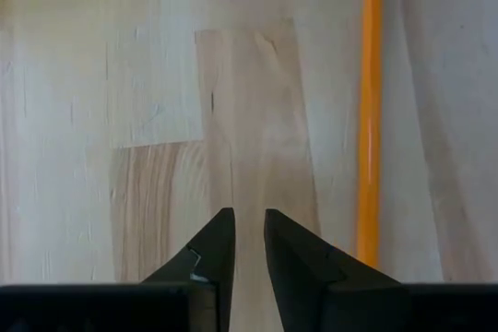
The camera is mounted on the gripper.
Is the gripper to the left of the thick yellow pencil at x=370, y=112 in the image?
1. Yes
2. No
1
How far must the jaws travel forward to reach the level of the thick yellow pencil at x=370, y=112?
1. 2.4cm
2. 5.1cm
1
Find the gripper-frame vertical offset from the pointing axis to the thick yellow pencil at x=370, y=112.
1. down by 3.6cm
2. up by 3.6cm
2
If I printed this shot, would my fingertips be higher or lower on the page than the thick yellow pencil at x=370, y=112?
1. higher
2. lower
2
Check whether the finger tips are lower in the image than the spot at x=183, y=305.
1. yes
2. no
2
